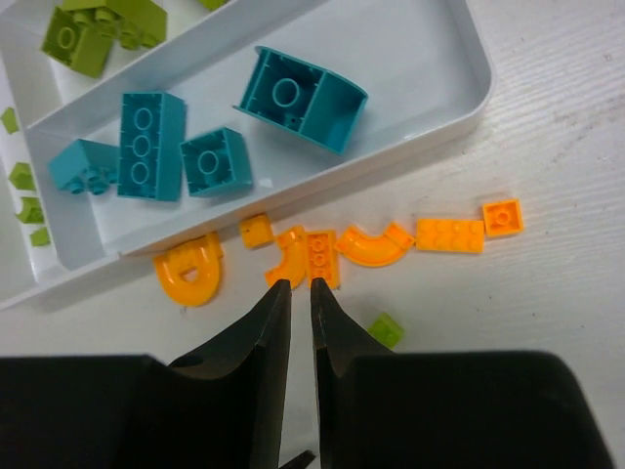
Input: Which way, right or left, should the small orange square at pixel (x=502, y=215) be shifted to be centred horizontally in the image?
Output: left
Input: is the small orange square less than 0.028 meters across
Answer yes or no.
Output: yes
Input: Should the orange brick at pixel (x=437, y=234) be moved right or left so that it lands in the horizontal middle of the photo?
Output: left
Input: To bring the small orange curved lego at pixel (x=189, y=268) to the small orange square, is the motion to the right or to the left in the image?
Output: right
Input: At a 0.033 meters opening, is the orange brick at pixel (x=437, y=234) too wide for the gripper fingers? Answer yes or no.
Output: no
